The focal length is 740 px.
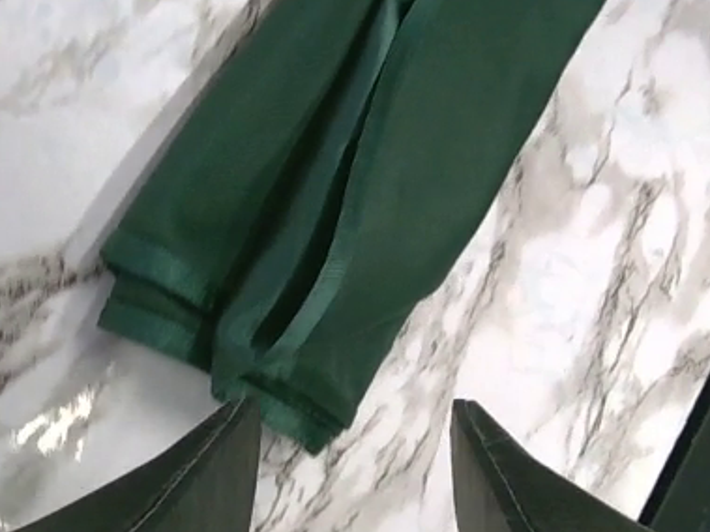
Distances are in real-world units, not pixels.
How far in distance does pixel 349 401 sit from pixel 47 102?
11.6 cm

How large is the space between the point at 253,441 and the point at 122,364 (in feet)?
0.24

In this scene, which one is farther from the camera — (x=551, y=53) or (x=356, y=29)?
(x=551, y=53)

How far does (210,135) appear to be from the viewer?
0.658 ft

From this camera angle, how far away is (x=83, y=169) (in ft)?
0.62

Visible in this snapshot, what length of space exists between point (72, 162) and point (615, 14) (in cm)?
22.5

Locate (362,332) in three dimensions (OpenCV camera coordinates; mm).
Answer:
(2, 20, 217)

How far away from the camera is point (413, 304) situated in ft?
0.75

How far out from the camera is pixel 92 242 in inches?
7.61

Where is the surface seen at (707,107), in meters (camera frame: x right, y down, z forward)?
(0.168, -0.076, 0.349)

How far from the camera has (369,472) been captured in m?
0.25

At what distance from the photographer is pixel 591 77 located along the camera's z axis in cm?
29.8

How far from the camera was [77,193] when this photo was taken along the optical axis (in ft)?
0.62

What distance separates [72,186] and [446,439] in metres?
0.16

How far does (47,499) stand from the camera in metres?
0.19

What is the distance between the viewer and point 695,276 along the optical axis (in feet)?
1.18

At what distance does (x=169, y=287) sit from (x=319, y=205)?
0.05 m

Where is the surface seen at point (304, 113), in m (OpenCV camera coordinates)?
(-0.014, -0.043, 0.214)

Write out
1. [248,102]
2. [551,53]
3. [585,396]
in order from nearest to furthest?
[248,102] → [551,53] → [585,396]

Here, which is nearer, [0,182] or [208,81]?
[0,182]

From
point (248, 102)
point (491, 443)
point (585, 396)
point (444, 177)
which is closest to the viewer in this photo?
point (491, 443)

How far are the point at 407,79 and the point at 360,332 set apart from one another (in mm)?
76

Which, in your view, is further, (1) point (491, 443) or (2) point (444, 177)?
(2) point (444, 177)
